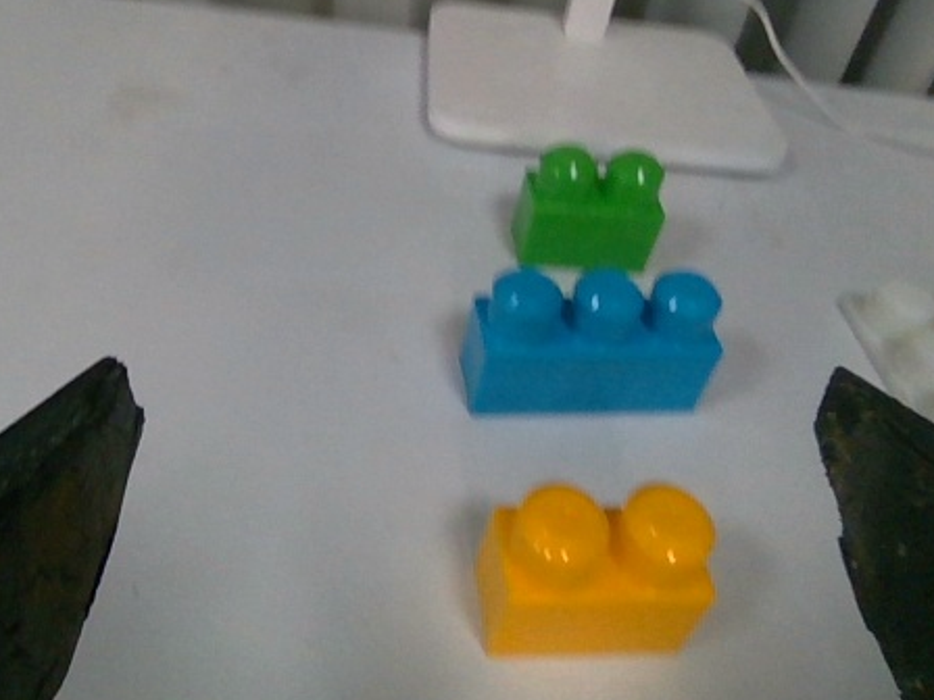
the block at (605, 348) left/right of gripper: right
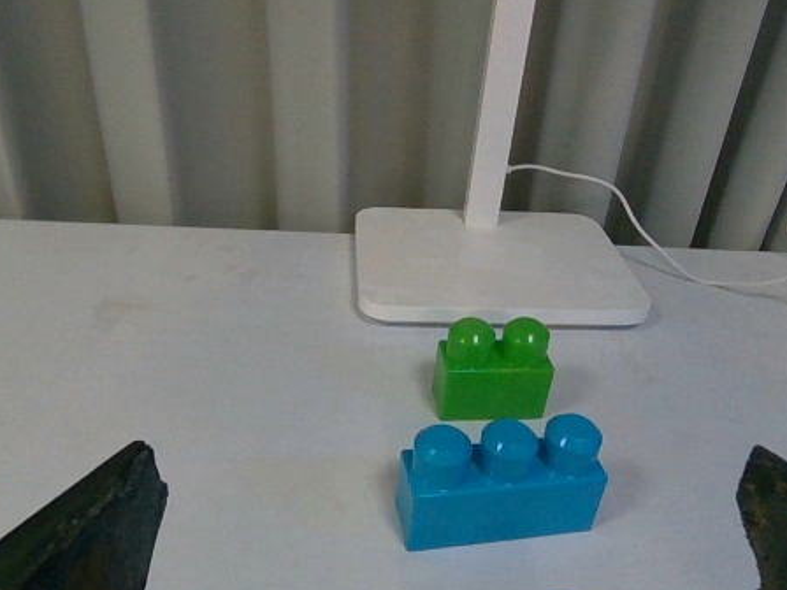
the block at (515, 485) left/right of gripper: right
